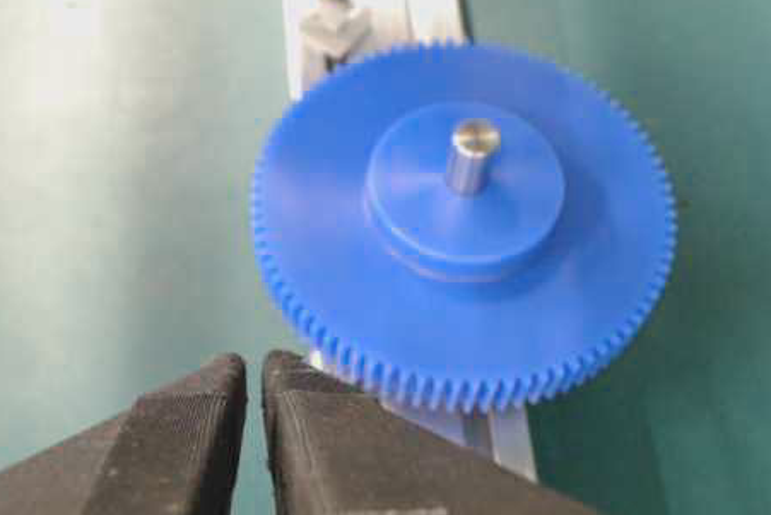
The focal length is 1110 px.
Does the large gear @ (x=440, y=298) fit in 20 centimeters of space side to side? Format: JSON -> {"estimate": true}
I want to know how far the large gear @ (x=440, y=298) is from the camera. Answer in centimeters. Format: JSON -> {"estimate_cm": 30.2}
